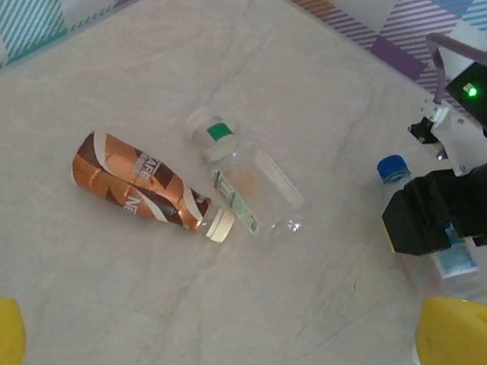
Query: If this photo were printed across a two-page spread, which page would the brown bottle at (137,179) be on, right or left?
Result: Left
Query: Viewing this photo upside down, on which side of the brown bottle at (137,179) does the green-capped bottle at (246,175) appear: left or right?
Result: Left
